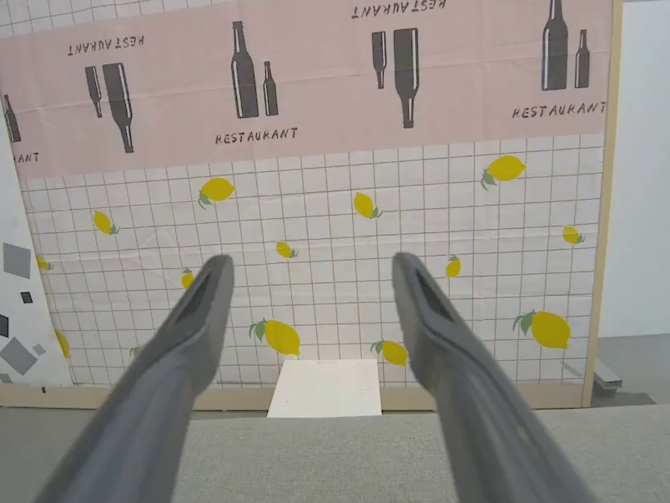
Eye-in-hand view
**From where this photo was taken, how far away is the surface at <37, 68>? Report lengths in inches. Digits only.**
31.7

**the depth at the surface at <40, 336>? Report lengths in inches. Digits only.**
39.3

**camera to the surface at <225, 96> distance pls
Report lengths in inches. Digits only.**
32.3

